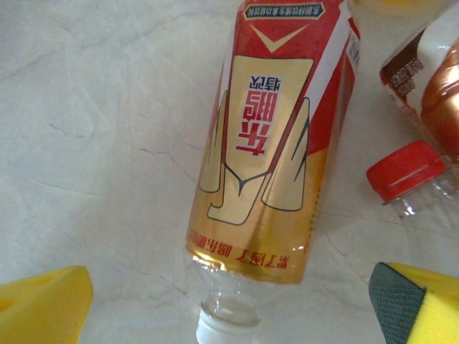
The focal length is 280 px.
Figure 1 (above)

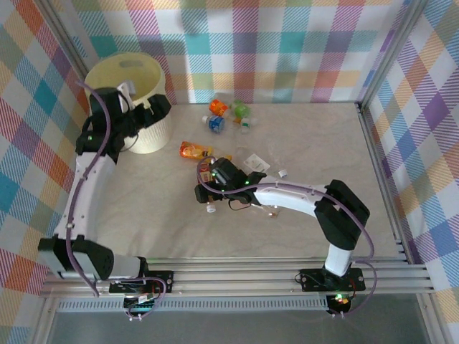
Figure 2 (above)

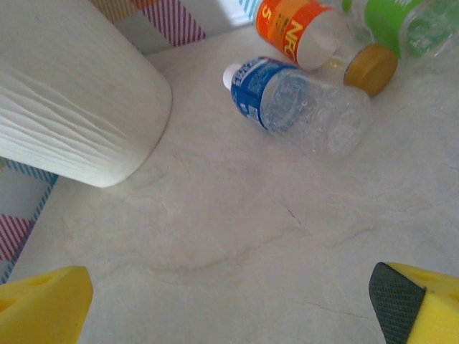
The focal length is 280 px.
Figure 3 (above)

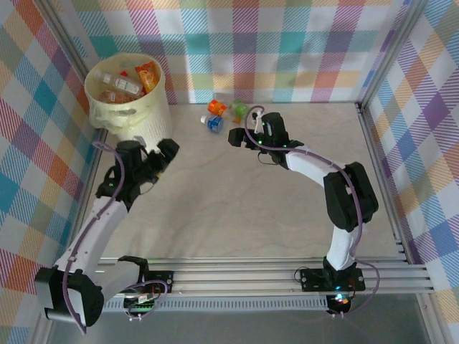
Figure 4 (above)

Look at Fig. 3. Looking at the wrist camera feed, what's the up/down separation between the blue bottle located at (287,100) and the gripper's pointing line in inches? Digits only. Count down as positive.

-0.9

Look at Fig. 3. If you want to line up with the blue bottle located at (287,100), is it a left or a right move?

right

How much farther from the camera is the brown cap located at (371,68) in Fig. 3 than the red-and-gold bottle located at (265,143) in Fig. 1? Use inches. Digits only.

3.8

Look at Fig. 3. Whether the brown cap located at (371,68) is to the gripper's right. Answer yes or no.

Yes

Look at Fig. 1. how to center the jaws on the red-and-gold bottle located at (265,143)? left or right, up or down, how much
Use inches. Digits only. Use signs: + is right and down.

0.6, -1.2

